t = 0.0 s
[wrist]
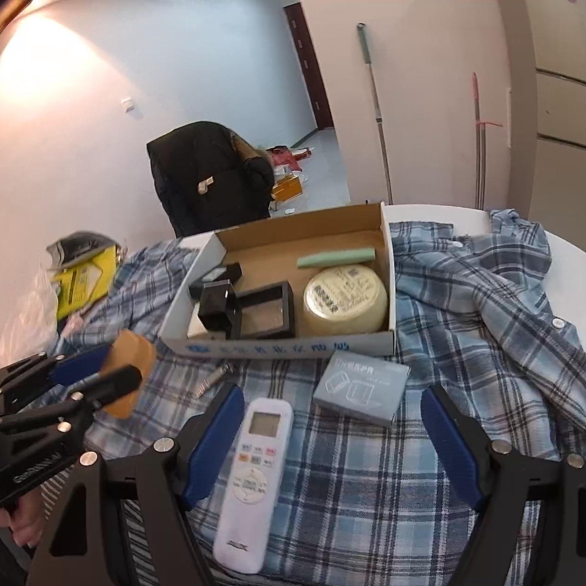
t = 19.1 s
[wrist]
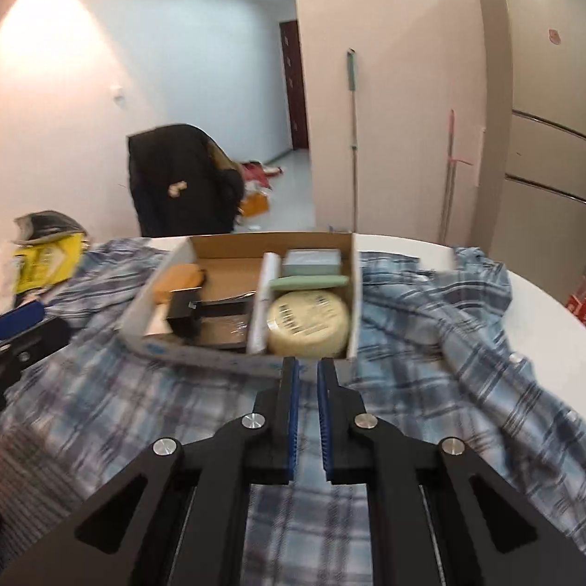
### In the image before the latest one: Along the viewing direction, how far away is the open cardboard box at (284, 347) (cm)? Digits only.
24.0

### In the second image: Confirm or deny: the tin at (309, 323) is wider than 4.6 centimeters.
Yes

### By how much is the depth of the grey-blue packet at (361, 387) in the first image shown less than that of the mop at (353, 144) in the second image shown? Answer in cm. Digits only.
114.6

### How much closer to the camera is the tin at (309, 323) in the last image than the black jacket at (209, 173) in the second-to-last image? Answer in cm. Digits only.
99.5

